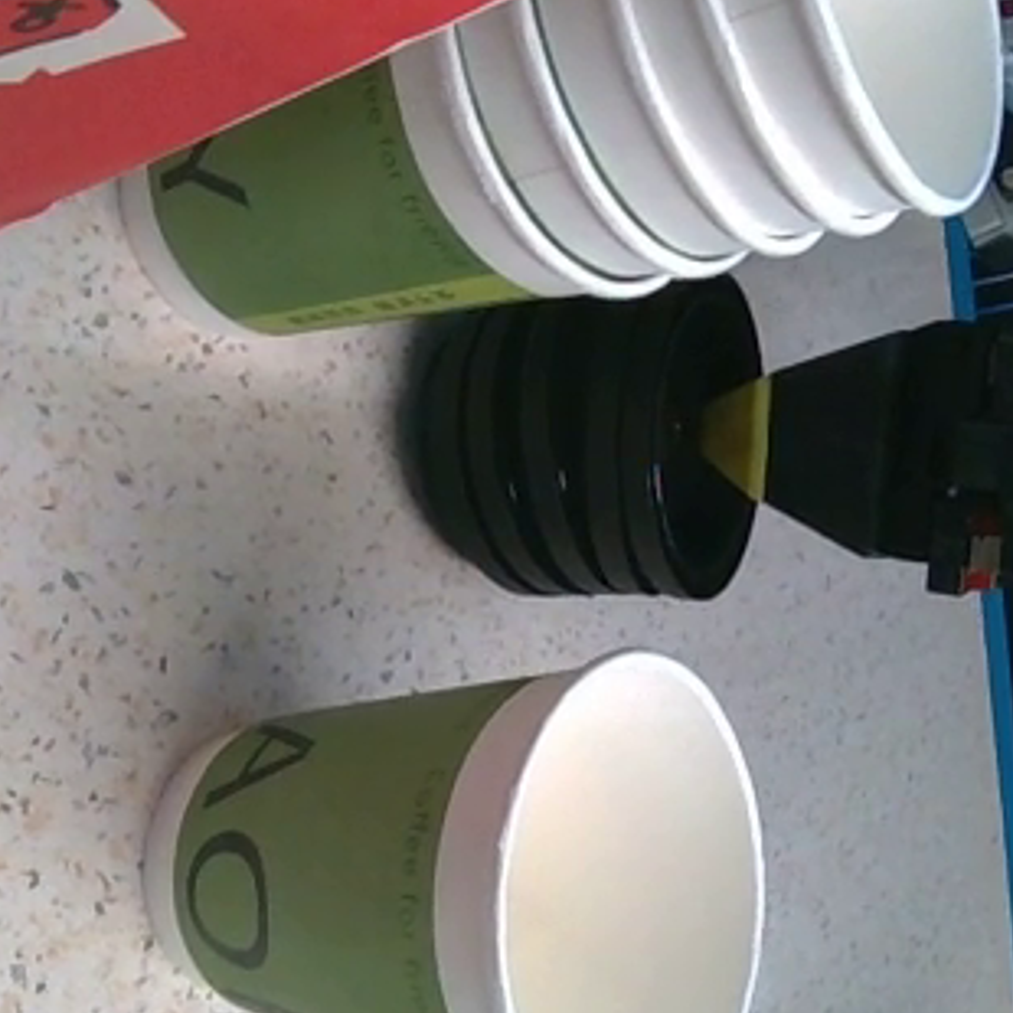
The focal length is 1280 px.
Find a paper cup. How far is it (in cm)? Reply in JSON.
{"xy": [488, 887], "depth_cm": 19.9}
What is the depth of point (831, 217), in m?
0.206
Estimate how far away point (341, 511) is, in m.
0.333
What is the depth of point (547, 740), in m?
0.211
